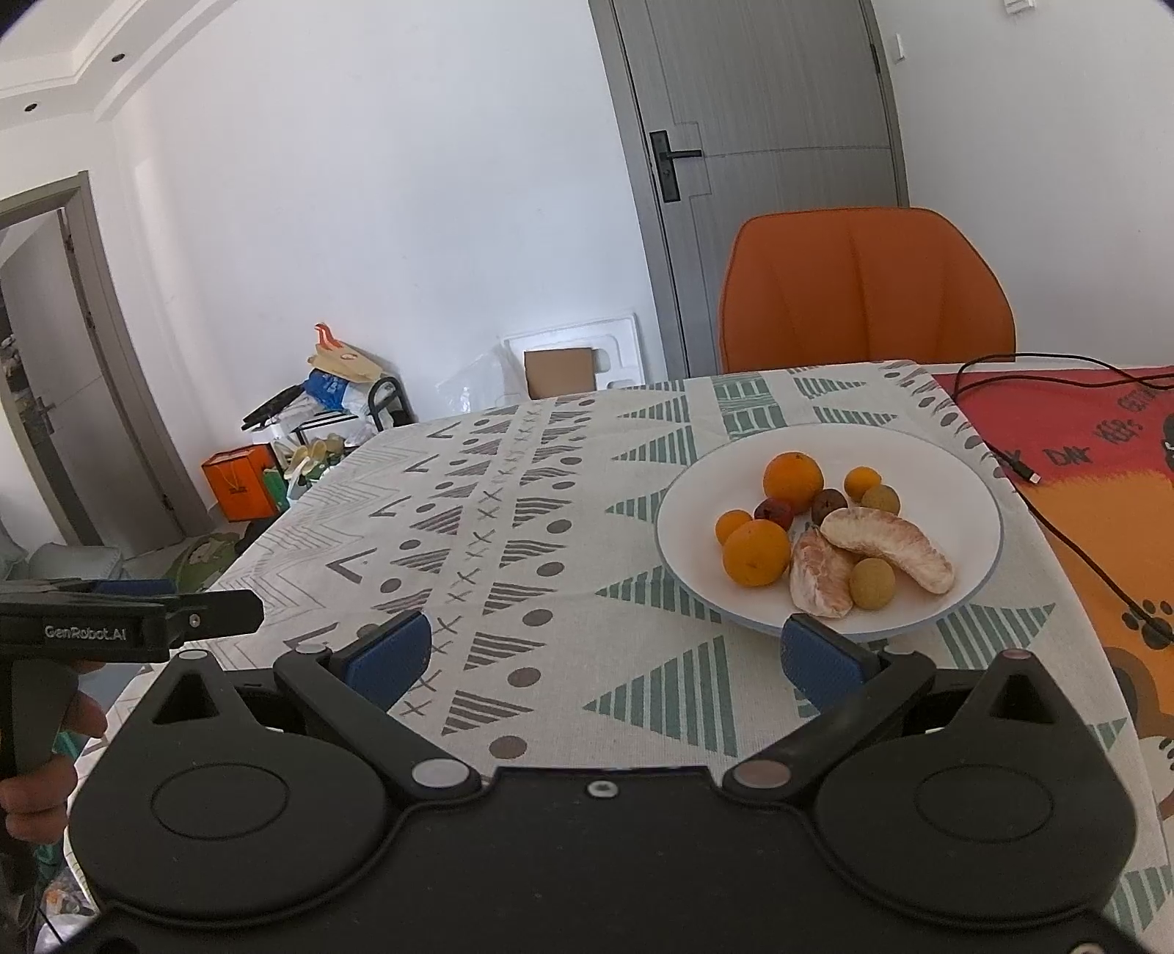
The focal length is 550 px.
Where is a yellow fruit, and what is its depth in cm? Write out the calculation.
Location: (756, 555)
Endpoints: (756, 520), (756, 586)
Size in the image = 586 − 520 = 66 px
Physical size ≈ 3.7 cm
Depth = focal length × physical size / size in the image = 550 × 3.7 / 66 = 30.8 cm
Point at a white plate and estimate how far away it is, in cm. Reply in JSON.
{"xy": [943, 494], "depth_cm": 30.1}
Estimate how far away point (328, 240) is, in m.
1.743
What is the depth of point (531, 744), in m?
0.250
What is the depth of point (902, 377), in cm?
50.8
